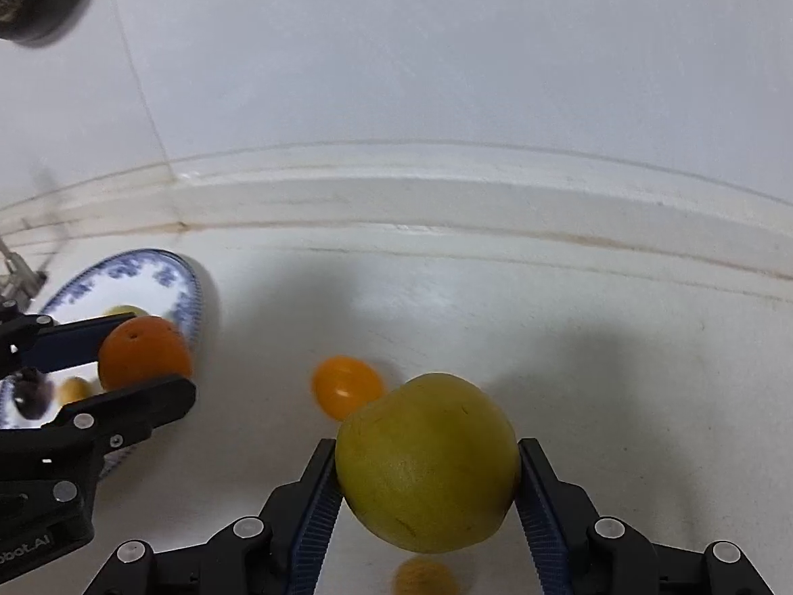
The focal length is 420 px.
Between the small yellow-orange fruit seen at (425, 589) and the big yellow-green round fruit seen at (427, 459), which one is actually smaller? The small yellow-orange fruit
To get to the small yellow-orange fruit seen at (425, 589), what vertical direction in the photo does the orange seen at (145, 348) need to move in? Down
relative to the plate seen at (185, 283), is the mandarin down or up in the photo Down
